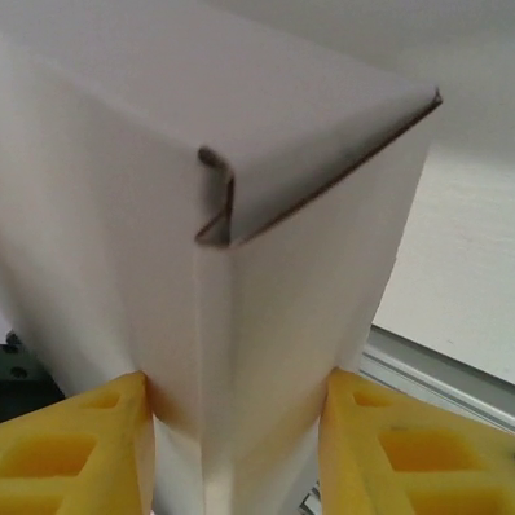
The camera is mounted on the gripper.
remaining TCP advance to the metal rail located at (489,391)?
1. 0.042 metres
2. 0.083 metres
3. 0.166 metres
2
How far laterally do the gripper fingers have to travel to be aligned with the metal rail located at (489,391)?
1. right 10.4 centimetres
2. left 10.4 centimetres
1
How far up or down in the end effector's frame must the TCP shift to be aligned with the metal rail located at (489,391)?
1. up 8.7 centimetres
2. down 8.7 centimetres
2
